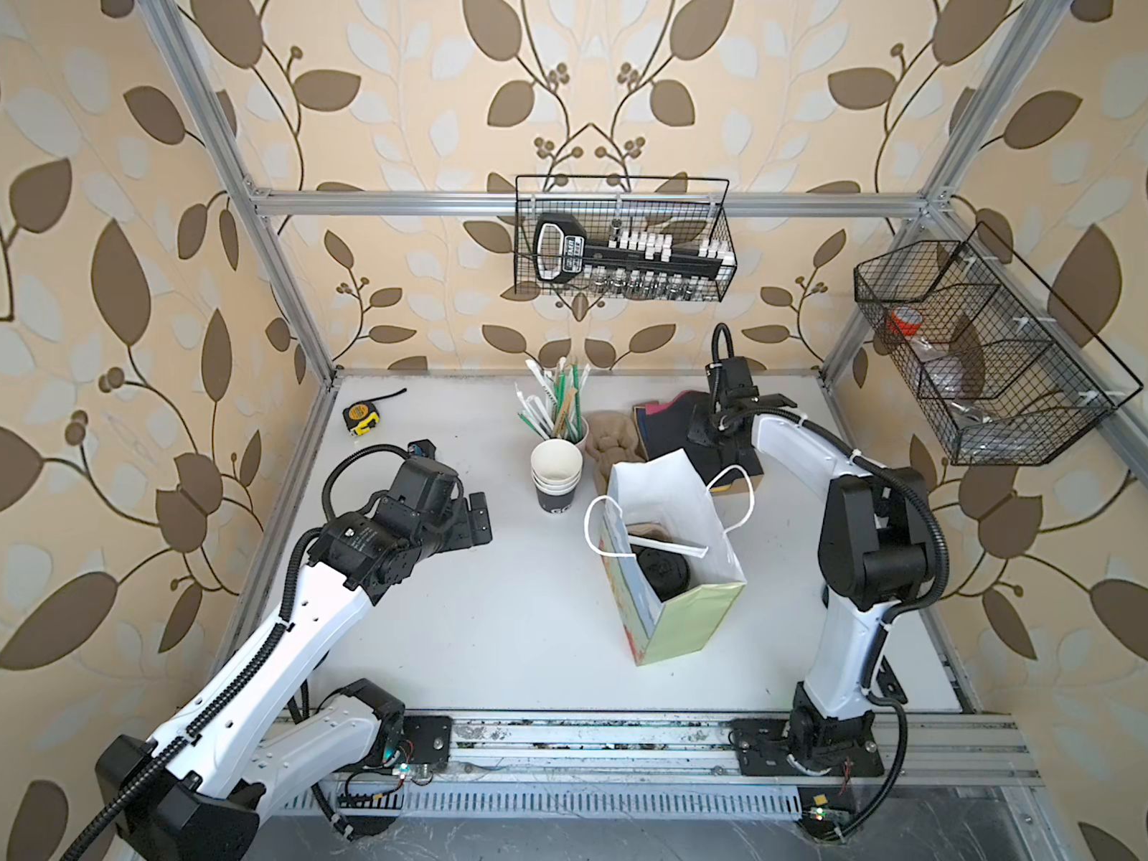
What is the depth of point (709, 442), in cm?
90.6
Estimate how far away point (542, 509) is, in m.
0.992
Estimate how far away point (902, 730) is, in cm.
70.1
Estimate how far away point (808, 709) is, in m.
0.669
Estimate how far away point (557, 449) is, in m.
0.917
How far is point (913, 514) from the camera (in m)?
0.536
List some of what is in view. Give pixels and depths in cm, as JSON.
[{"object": "pink cup with straws", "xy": [561, 415], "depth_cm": 93.1}]
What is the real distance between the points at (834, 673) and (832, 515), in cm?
21.2
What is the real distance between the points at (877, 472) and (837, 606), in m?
0.158
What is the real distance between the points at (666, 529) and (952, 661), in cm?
51.7
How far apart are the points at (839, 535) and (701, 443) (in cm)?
37.7
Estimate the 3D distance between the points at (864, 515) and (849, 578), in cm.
6.7
